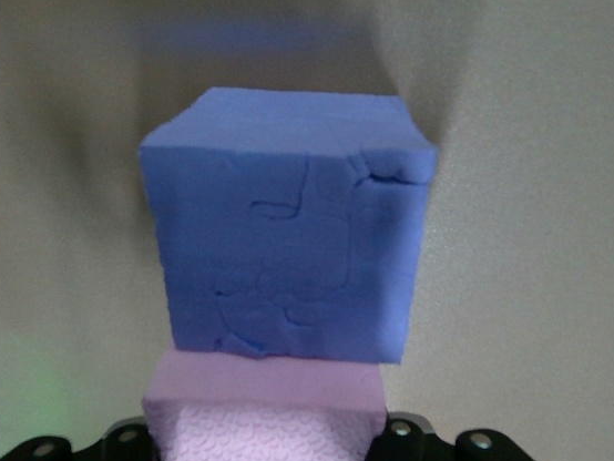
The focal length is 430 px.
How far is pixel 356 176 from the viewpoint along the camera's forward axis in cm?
8.5

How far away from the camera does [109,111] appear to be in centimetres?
14.8

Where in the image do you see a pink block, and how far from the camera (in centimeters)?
[268,428], 10.3 centimeters

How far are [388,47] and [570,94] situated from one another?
5.9 centimetres

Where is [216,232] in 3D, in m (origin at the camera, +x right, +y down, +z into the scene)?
(-0.019, 0.000, 0.092)

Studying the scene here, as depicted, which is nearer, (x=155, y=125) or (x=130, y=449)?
(x=130, y=449)

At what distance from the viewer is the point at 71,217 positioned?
169mm

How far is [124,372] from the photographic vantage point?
20.9 centimetres

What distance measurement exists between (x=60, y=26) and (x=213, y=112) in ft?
0.228

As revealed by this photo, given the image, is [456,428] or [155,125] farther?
[456,428]

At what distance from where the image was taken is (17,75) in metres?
0.144

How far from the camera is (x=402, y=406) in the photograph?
0.671ft

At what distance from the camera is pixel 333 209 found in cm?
8.8

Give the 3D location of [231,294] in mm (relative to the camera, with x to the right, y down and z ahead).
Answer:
(-18, 15, 100)

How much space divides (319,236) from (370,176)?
0.017m

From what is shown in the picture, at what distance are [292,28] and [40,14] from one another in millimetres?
81

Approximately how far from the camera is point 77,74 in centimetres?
14.3

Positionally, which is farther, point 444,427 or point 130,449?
point 444,427

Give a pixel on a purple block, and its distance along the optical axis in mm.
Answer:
(286, 239), 92 mm
